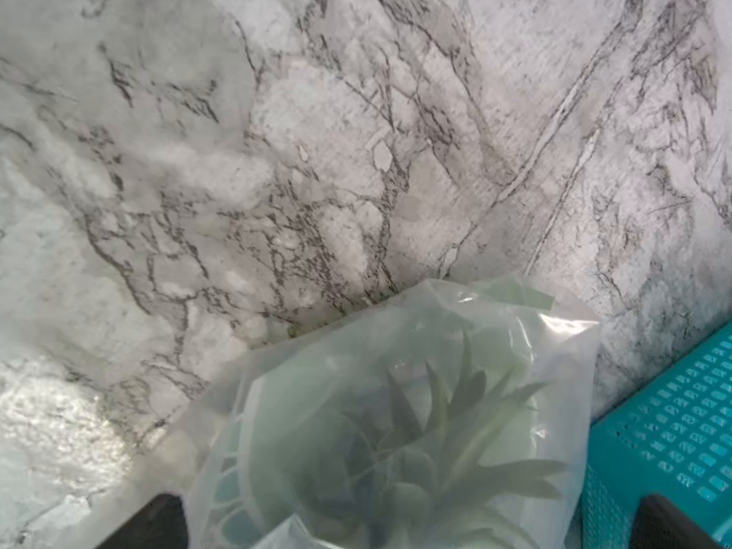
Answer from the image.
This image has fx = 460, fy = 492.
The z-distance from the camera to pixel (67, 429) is 18 cm.
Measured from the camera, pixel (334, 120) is 17 cm away.
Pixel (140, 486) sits 20 cm from the camera.
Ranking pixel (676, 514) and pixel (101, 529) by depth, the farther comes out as pixel (101, 529).
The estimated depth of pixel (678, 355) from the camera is 37 cm.
